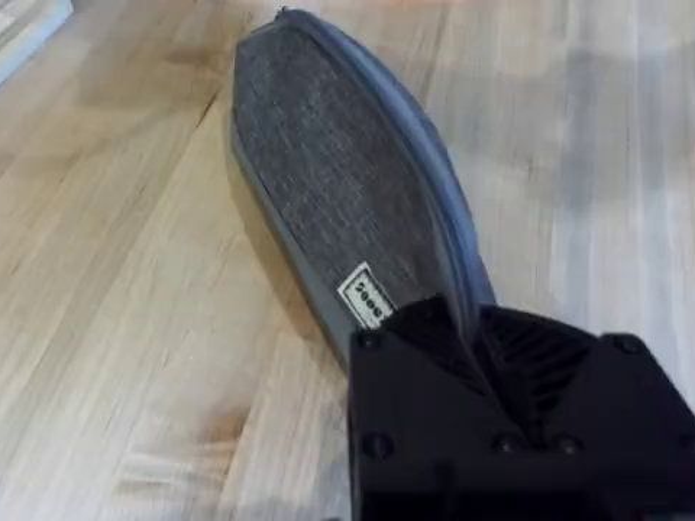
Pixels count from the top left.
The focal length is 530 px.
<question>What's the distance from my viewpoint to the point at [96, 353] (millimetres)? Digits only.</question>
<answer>262</answer>
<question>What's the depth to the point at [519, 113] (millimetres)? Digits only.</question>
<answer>355</answer>
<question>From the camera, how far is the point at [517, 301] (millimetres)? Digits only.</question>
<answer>291</answer>
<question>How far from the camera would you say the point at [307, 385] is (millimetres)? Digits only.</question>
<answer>262</answer>
